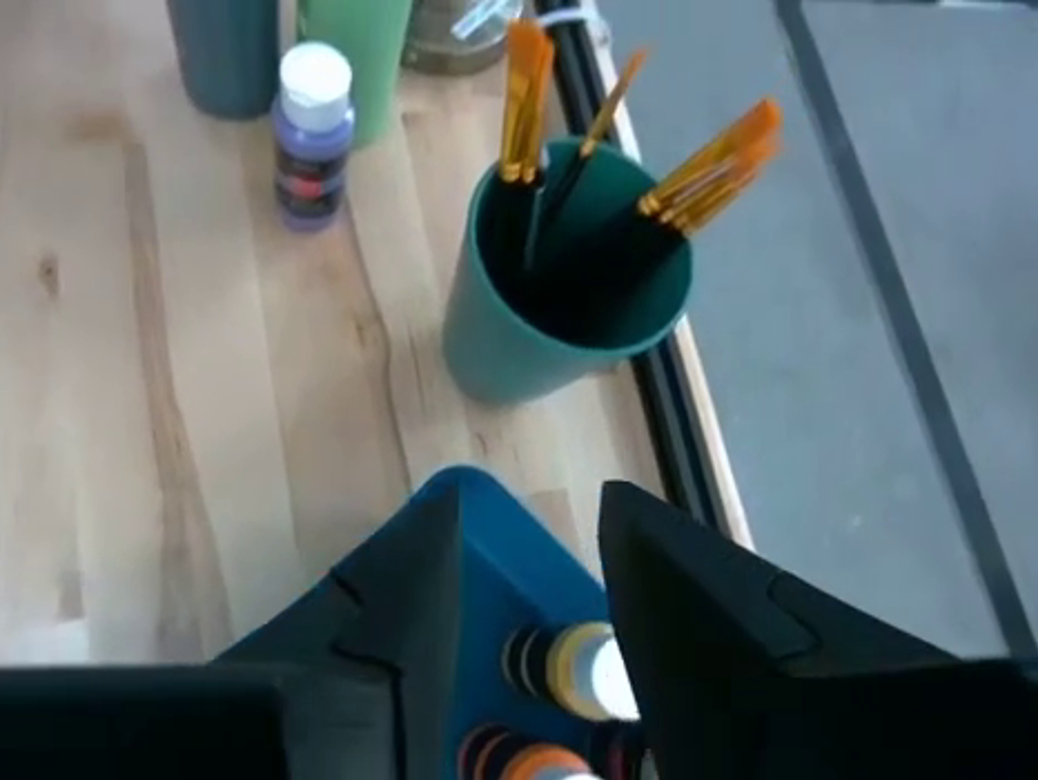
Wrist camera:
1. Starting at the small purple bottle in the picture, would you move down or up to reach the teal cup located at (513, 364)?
down
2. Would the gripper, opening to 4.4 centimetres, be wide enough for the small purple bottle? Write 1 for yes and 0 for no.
1
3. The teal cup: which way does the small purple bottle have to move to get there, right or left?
right
